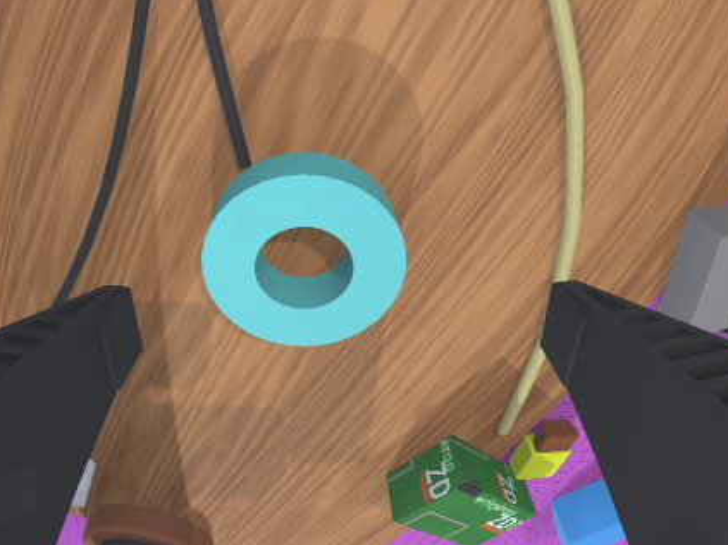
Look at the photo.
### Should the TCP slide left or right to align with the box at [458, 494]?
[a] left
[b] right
b

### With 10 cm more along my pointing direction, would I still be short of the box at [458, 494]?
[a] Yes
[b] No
b

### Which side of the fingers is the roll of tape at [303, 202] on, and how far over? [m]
0.011 m to the left

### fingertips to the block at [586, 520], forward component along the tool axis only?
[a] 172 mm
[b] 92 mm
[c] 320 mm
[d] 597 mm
b

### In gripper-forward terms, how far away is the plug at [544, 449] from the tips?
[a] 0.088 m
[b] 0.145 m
a

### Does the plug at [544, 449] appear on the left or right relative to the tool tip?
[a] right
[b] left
a

